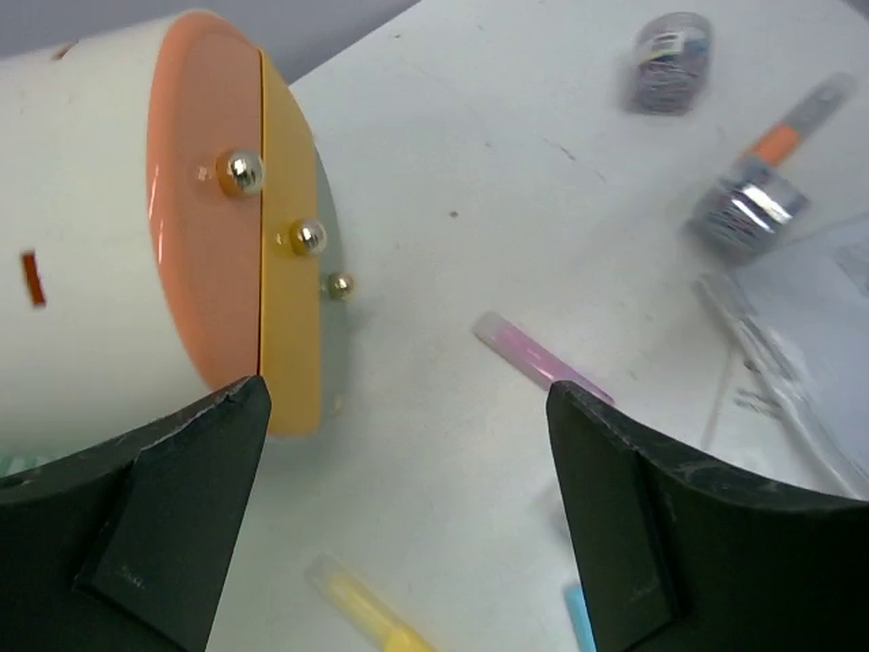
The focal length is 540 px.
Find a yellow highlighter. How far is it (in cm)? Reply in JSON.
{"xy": [330, 577], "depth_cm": 38.3}
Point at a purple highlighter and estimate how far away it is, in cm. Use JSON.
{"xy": [493, 329], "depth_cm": 41.9}
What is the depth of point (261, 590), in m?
0.397
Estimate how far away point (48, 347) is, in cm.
21.8
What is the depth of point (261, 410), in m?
0.149
